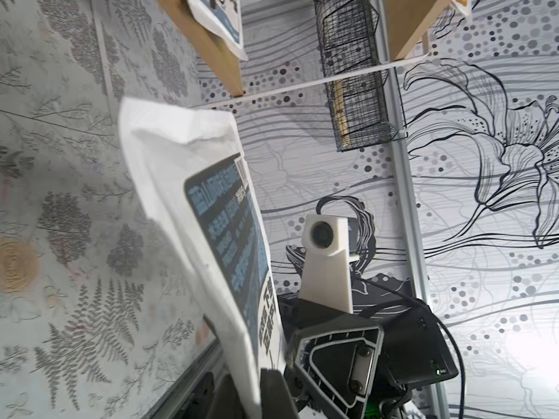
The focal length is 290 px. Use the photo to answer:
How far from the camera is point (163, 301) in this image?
40.9cm

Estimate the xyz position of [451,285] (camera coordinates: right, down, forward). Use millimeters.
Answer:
(389, 164, 723)

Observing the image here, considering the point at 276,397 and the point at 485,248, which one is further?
the point at 485,248

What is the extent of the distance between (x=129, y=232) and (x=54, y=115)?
148 millimetres

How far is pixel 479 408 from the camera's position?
2.287 ft

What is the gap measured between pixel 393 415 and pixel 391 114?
0.604 metres

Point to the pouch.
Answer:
(213, 226)

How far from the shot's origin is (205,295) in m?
0.060

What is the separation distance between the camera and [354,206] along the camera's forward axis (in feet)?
2.461

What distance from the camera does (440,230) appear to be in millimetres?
732

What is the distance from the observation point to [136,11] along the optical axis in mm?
445

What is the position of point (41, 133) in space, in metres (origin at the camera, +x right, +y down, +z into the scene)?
(-0.209, -0.063, 0.237)

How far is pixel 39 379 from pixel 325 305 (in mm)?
234

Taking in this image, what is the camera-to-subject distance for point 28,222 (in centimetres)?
21.2

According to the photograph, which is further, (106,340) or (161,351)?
(161,351)

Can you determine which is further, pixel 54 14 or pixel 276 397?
pixel 54 14

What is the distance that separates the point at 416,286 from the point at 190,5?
2.340 ft

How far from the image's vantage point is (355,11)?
71.1 cm
